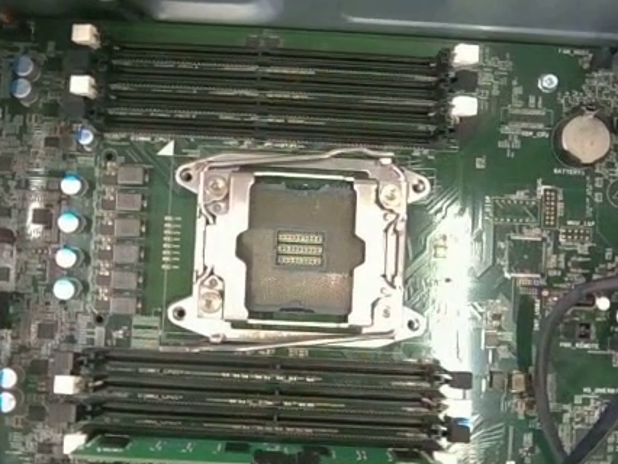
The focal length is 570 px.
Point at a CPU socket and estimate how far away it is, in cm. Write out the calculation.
Position in the image: (301, 232)
Endpoints: (196, 243), (403, 251)
Apparent span = sqrt((403 - 196)**2 + (251 - 243)**2) = 207 px
True span ~ 8.3 cm
Distance = focal length * true span / apparent span = 570 * 8.3 / 207 = 22.9 cm
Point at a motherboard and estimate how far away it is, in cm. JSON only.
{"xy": [242, 239], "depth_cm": 22.9}
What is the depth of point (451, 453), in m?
0.21
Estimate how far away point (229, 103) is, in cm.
23.3
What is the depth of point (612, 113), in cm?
23.6
